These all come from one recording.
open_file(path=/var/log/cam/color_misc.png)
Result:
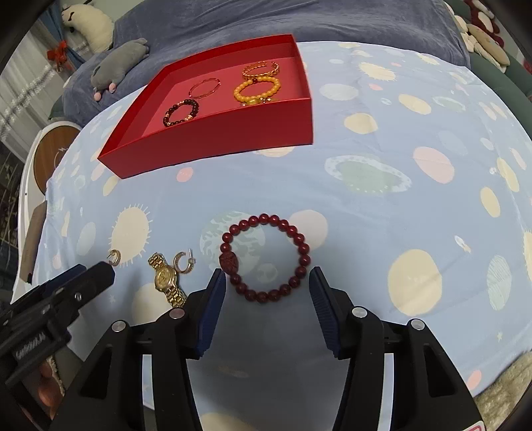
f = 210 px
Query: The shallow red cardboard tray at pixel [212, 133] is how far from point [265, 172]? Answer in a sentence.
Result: That's roughly 0.057 m.
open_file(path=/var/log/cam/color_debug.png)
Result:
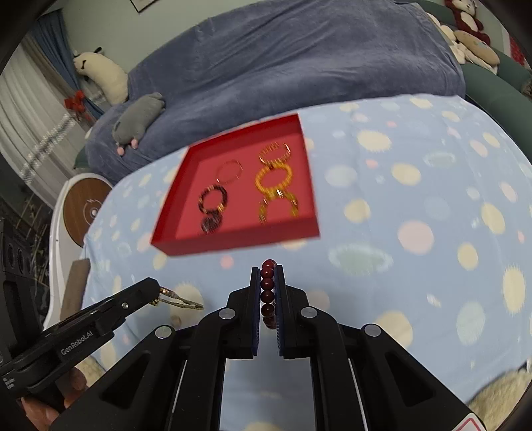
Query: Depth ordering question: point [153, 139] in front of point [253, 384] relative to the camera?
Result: No.
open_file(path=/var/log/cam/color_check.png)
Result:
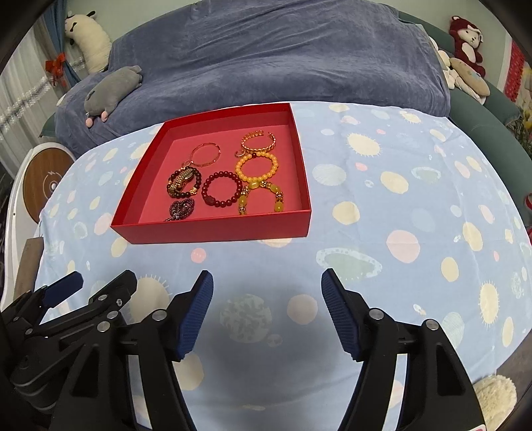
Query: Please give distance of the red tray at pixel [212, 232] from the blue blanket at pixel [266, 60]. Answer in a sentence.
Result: They're about 0.974 m apart.
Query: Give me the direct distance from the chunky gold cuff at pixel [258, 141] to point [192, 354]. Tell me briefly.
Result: Around 0.319 m, point to point.
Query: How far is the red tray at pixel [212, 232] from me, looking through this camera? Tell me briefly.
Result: 0.213 m from the camera.
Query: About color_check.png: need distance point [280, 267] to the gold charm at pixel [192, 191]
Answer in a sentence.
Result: My estimate is 0.162 m.
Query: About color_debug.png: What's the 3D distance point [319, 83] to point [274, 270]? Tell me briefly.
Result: ~0.859 m
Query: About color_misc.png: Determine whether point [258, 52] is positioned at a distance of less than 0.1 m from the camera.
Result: No.
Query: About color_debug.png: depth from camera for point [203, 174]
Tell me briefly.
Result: 0.401 m, roughly.
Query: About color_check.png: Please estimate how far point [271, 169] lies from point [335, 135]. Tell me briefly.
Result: Somewhere around 0.141 m.
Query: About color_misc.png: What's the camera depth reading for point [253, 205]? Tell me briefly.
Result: Around 0.156 m.
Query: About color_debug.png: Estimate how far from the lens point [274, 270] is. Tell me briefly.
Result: 0.120 m from the camera.
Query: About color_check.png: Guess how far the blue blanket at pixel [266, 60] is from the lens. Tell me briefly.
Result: Approximately 0.766 m.
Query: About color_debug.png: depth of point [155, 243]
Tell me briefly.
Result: Roughly 0.267 m.
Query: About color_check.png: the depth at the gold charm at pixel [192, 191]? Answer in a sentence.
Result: The depth is 0.274 m.
